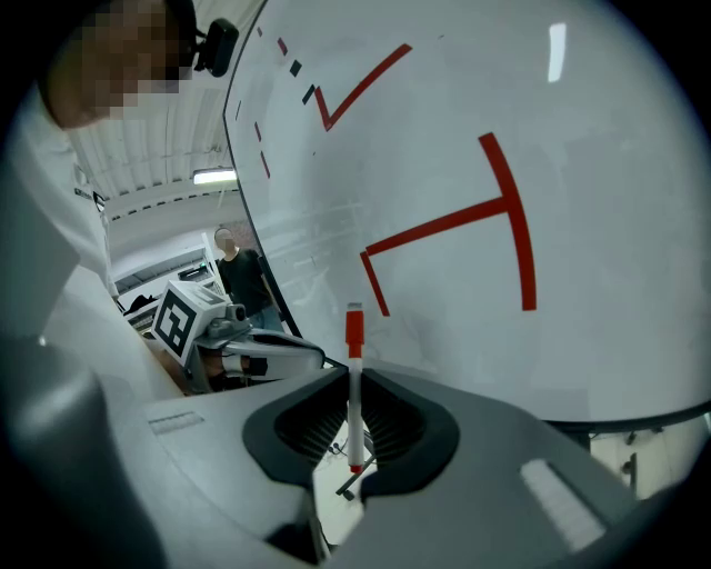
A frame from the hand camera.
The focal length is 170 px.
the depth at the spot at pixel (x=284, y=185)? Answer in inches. About 9 inches.
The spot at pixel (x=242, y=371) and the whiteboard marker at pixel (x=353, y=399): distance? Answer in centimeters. About 12 centimeters.
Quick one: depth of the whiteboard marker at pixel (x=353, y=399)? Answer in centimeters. About 10 centimeters.
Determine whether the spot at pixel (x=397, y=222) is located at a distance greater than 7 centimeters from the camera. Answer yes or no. Yes.
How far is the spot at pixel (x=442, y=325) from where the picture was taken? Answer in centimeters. About 15 centimeters.
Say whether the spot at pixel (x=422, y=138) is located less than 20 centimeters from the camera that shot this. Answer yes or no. Yes.
